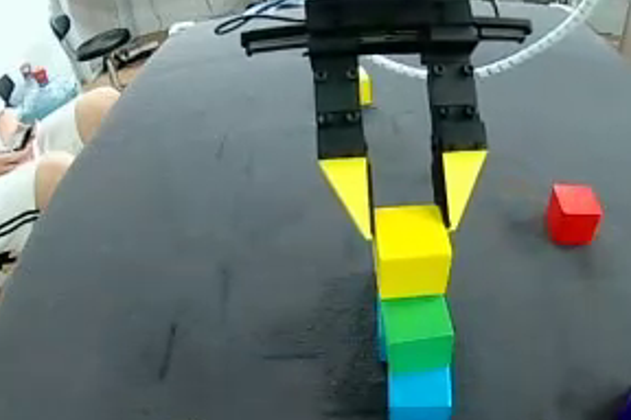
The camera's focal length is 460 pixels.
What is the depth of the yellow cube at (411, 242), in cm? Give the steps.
Actual size ≈ 4.2 cm
Opposite edges: (408, 205), (416, 297)
Size in the image = √((416 − 408)² + (297 − 205)²) = 92 px
Depth = focal length × actual size / size in the image = 460 × 4.2 / 92 = 21.0 cm
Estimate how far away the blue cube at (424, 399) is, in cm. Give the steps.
Actual size ≈ 2.9 cm
Opposite edges: (388, 402), (449, 398)
Size in the image = √((449 − 388)² + (402 − 398)²) = 61 px
Depth = focal length × actual size / size in the image = 460 × 2.9 / 61 = 21.9 cm
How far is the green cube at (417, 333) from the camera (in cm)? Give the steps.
Actual size ≈ 3.4 cm
Opposite edges: (414, 299), (422, 371)
Size in the image = √((422 − 414)² + (371 − 299)²) = 72 px
Depth = focal length × actual size / size in the image = 460 × 3.4 / 72 = 21.7 cm
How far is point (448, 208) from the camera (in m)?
0.198
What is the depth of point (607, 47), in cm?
55.1
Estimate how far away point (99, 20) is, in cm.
241.3
